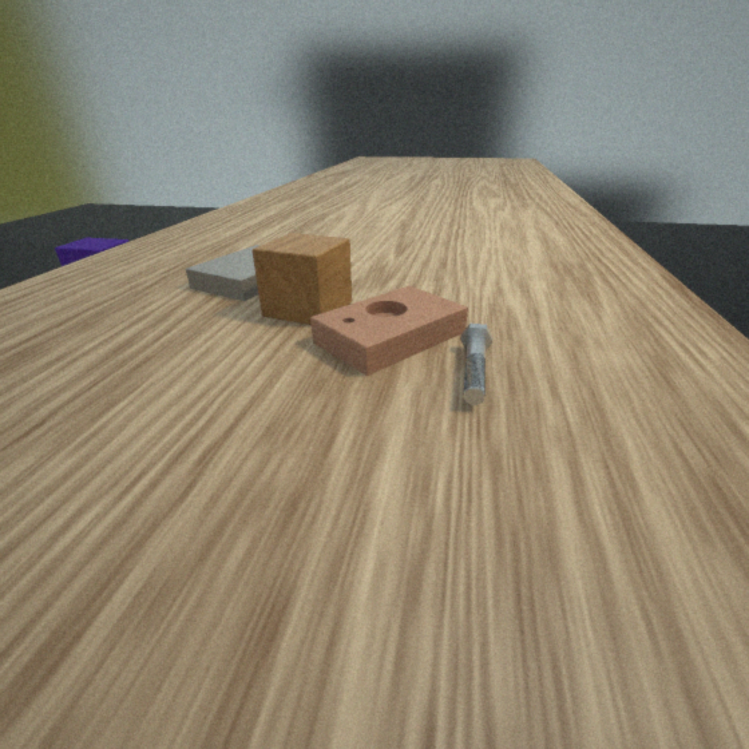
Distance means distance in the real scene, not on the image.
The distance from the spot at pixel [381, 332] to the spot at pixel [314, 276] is 61 mm.
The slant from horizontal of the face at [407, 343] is 90 degrees.
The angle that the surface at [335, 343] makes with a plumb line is 0 degrees.
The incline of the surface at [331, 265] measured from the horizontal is 90 degrees.
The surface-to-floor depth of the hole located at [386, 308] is 8 mm.
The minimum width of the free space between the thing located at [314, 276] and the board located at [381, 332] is 15 mm.
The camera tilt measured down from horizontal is 31 degrees.
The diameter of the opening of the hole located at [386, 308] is 25 mm.
